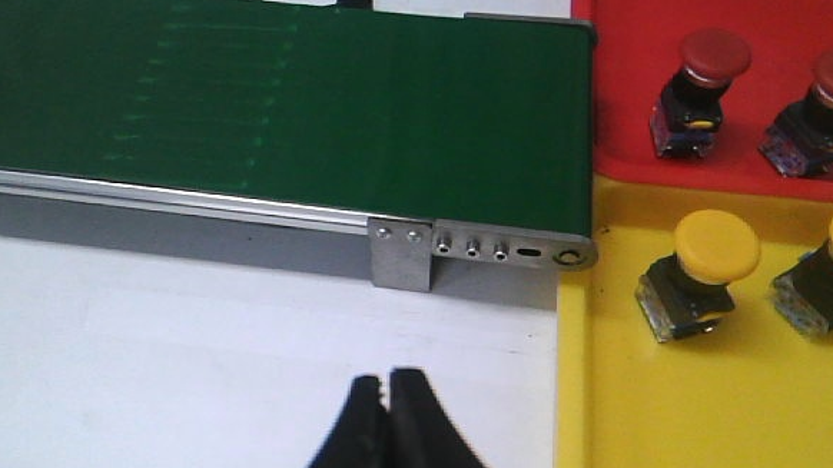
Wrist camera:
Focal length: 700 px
left/right distance from the fingertips to the yellow tray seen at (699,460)
Answer:
right by 5.9 inches
What translation, sideways and vertical only, points the jaws at the red button seen at (716,55)?
Answer:
right by 7.0 inches and up by 1.1 inches
Sideways, where's the yellow button seen at (719,251) compared to the fingertips?
Answer:
right by 5.8 inches
